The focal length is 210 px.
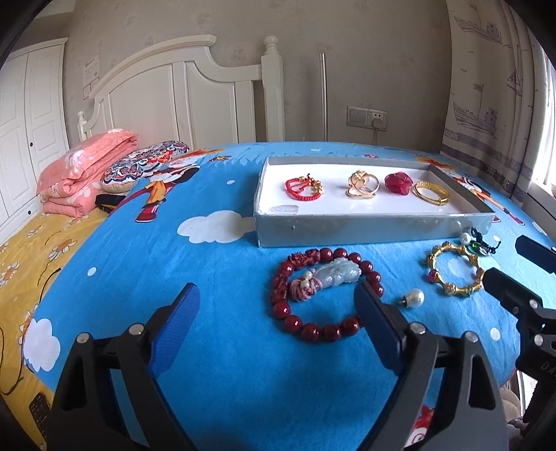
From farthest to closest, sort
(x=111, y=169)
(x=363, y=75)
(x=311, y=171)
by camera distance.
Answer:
(x=363, y=75) > (x=111, y=169) > (x=311, y=171)

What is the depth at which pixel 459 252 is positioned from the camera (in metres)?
0.154

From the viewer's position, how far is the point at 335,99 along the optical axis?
73.3 centimetres

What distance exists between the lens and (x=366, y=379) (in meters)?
0.086

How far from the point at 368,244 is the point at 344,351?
105 mm

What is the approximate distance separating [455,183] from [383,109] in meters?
0.651

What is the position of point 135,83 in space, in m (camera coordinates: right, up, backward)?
(-0.759, 0.777, -0.760)

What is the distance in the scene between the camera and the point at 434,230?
170 millimetres

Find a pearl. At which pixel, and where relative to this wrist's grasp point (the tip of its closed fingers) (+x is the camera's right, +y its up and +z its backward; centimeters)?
(415,297), offset (9.3, -1.2, 1.4)

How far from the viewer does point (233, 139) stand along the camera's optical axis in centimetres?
87.1

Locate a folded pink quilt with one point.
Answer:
(83, 173)

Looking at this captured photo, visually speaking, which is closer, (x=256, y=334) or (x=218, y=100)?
(x=256, y=334)

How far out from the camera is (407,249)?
17.1 cm

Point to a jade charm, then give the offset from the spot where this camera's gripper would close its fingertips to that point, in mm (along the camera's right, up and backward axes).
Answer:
(340, 272), offset (43, 5, -9)

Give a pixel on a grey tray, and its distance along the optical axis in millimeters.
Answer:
(365,229), 170 millimeters

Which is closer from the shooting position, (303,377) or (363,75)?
(303,377)

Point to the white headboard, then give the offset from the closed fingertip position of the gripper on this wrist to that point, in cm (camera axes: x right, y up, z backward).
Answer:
[181, 104], offset (-45.1, 61.8, -68.2)

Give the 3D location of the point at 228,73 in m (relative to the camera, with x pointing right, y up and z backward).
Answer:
(-0.201, 0.646, -0.705)

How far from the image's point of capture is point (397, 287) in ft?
0.451

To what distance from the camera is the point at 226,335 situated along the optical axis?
0.116 m

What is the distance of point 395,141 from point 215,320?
94.6 cm

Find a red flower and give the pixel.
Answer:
(399, 182)

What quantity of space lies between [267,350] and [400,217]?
14.6 centimetres
